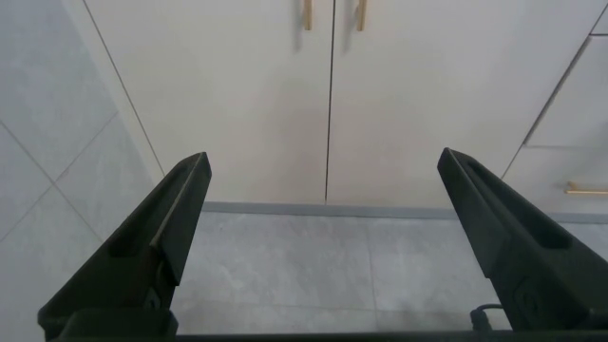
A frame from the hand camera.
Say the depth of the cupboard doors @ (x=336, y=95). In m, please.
~0.609m.
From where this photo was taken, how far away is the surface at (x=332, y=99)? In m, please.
~0.617m.
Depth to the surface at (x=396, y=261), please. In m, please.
~0.874m.
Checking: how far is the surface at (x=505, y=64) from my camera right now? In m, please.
~0.551m.
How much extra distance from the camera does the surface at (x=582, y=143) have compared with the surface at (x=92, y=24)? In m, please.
~0.160m.
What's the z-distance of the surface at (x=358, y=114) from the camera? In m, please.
~0.641m.
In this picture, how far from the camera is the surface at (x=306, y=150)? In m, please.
~0.718m.
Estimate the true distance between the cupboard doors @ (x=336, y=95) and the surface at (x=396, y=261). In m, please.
~0.522m.
